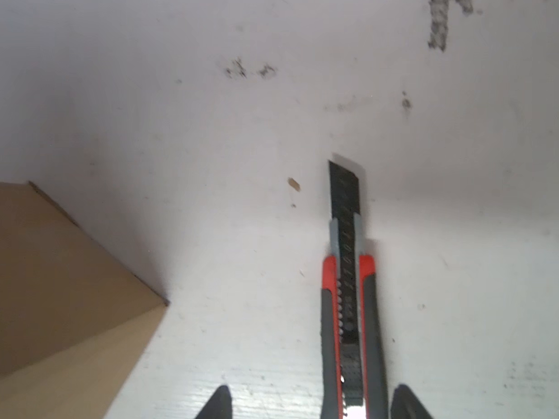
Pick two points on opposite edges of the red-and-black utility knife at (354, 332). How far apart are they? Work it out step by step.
Real span ≈ 3.3 cm
Edge pixels: (321, 331), (379, 333)
Span in pixels = √((379 - 321)² + (333 - 331)²) = 58 px
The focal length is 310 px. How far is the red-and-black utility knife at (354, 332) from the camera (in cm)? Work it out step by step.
Distance = focal length × real span / span in pixels = 310 × 3.3 / 58 = 17.6 cm
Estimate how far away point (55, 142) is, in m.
0.21
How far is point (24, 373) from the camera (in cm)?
11.6
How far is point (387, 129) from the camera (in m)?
0.17
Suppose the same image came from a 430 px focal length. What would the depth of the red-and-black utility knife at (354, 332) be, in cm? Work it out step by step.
Distance = focal length × real span / span in pixels = 430 × 3.3 / 58 = 24.5 cm
